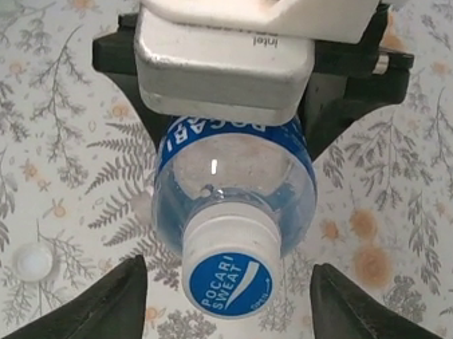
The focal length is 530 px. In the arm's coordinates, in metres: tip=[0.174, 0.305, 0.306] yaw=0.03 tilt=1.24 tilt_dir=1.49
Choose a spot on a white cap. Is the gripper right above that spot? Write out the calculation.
White cap: pixel (232, 270)
Where the gripper would land: (223, 278)
Gap right in the picture ≈ 0.003 m
Gap up in the picture ≈ 0.003 m
Picture right, in the arm's axes = (cos(yaw), sin(yaw)) = (cos(0.03), sin(0.03)) = (1.000, 0.030)
Picture up, in the arm's axes = (-sin(yaw), cos(yaw)) = (-0.030, 1.000)
Move = gap right * picture right + gap up * picture up = 0.003 * (1.000, 0.030) + 0.003 * (-0.030, 1.000) = (0.003, 0.003) m
New position = tip + move = (0.174, 0.305) + (0.003, 0.003) = (0.177, 0.308) m
Distance to move = sqrt(0.003^2 + 0.003^2) = 0.004 m
Lined up (within 0.02 m)? 0.004 < 0.02, so yes
